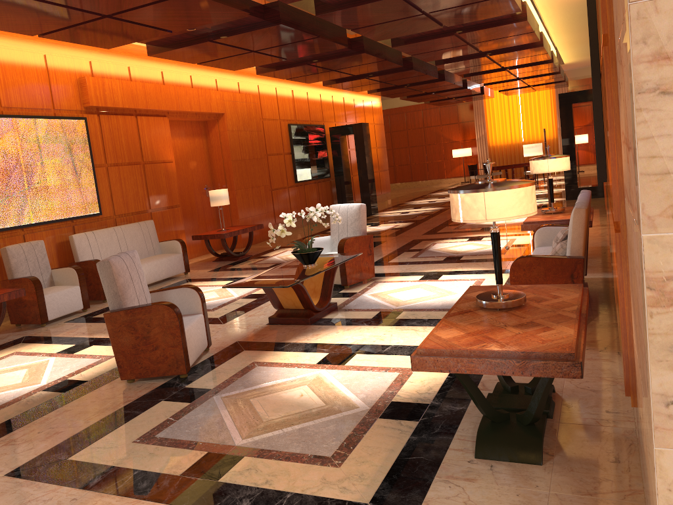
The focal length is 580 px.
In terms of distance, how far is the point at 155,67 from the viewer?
33.1 ft

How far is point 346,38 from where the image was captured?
9191 millimetres

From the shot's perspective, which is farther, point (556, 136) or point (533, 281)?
point (556, 136)

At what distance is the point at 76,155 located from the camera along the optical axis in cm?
836

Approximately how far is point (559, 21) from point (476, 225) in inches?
233

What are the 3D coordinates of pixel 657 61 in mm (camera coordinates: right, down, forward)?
(812, -424, 1472)

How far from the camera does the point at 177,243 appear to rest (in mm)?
9231

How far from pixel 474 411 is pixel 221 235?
7.17 m

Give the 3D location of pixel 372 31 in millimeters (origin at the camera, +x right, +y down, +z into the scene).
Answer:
(518, -2810, 8270)

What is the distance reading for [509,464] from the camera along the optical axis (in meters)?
2.72

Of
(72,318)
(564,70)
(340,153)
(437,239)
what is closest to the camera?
(72,318)

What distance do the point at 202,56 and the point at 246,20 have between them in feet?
5.19

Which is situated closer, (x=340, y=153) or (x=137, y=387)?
(x=137, y=387)

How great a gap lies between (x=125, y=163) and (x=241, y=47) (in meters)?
2.69

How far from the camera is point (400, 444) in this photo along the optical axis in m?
3.03

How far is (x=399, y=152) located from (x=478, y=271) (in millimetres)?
20694

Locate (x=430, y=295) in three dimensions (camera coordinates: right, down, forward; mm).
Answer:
(985, 698, 6124)

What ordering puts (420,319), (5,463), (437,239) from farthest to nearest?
(437,239) → (420,319) → (5,463)

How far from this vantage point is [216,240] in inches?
471

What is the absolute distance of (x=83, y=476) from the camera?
308cm

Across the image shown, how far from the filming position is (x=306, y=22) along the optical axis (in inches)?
312

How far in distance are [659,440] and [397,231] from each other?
10.2 m

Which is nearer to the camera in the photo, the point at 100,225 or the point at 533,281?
the point at 533,281
